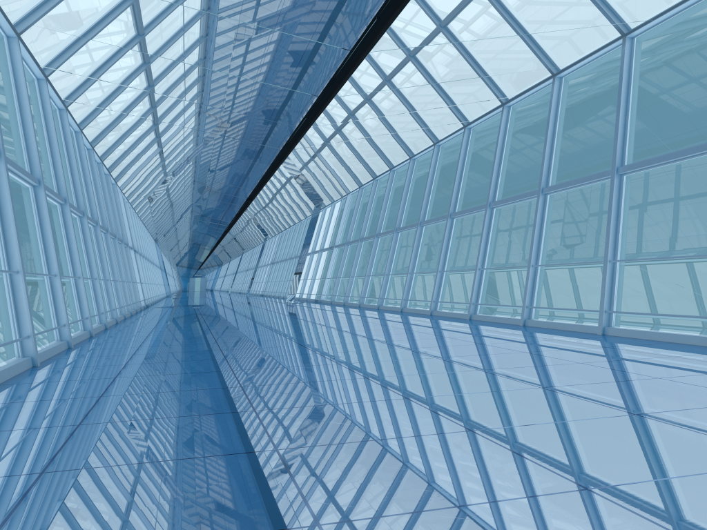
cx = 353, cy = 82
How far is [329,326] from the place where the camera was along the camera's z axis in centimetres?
1052

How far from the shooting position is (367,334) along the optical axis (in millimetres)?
8788

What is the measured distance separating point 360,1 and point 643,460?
469 cm

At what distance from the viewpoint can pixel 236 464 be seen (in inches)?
101

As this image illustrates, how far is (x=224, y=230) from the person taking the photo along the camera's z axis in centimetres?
3135

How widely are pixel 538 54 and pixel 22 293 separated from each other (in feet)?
25.7

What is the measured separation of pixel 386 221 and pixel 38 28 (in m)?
29.3

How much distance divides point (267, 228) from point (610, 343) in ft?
104

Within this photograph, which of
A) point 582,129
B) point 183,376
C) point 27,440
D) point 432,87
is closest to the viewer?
point 27,440

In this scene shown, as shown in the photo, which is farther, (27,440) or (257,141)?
(257,141)

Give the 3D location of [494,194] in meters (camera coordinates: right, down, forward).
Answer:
(2.99, 2.39, 12.45)

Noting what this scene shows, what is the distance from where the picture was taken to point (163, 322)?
13.1m

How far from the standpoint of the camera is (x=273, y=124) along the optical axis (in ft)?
36.7

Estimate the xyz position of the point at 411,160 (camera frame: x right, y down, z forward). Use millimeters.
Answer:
(1838, 2473, 18638)

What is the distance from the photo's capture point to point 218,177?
17.2 metres

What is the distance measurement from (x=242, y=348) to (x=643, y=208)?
146 feet

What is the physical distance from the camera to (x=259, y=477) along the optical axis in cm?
238

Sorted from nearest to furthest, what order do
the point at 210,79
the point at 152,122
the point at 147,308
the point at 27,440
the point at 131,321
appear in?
the point at 27,440 → the point at 210,79 → the point at 152,122 → the point at 131,321 → the point at 147,308

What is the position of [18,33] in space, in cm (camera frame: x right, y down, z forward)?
(-510, -75, 890)

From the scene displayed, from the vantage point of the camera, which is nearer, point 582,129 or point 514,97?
point 514,97

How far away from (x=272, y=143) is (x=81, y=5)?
5795 mm

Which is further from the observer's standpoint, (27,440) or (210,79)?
(210,79)

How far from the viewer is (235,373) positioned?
5.24 meters
